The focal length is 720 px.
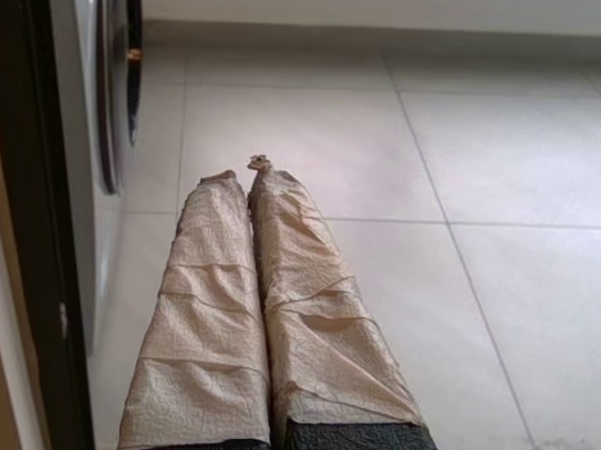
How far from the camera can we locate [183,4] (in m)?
2.253

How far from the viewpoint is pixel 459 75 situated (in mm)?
2213

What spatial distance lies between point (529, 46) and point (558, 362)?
1296 millimetres

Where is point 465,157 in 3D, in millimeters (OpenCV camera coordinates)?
(408, -172, 1932)

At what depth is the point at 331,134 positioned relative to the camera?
194.0 cm

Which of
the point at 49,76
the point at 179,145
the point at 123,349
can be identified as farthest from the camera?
the point at 179,145

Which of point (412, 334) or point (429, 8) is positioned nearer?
point (412, 334)

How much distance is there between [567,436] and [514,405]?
9.4 cm

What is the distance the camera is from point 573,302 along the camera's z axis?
61.85 inches

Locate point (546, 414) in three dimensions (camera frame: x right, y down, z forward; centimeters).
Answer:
(42.0, 33.1, 133.6)

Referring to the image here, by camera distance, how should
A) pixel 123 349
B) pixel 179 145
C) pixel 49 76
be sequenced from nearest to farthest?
pixel 49 76
pixel 123 349
pixel 179 145

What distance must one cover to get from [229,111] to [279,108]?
0.137 metres

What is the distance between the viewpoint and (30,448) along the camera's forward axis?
2.615 feet

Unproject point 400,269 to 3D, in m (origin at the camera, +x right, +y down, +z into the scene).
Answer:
(0.201, 0.094, 1.579)

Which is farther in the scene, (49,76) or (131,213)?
(131,213)

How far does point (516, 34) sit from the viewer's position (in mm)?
2400

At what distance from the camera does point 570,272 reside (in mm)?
1643

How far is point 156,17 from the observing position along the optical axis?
227.2 centimetres

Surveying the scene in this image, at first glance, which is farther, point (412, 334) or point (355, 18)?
point (355, 18)

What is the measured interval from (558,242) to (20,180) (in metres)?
1.359

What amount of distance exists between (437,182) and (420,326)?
495 mm

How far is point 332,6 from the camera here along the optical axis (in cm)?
229.2

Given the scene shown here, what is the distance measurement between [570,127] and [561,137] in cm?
6.1
